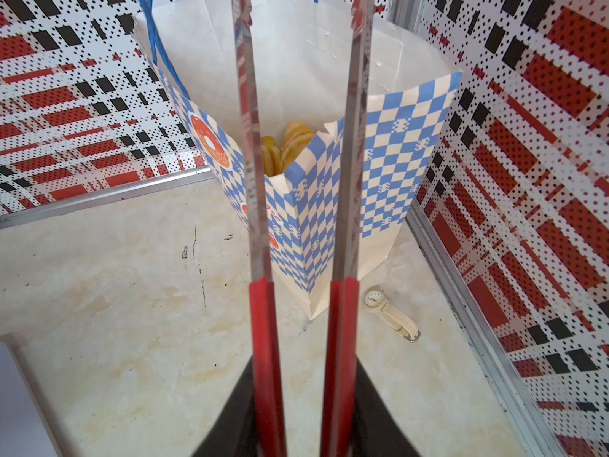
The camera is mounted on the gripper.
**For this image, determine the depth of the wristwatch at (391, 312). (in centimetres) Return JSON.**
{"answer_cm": 33.4}

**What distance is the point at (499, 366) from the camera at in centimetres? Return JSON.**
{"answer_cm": 35.5}

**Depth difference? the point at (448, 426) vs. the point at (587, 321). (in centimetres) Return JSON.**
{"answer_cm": 4.1}

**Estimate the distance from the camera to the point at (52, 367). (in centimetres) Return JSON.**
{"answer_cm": 35.6}

